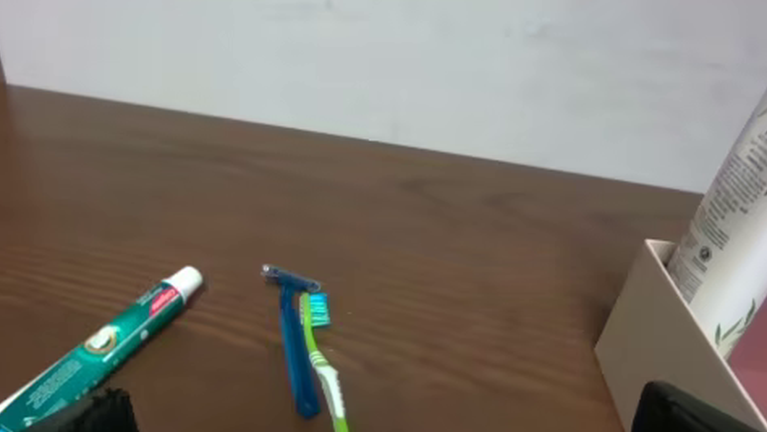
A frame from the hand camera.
If the photo were rotated 360 degrees, which side would the teal toothpaste tube end up on, right or left?
Answer: left
From the camera's perspective, should a hand pushing the teal toothpaste tube sideways away from the gripper start on its left or right side?
Answer: right
Which image direction, right or left, takes a centred tool away from the white cap at (x=186, y=279)?
Answer: right
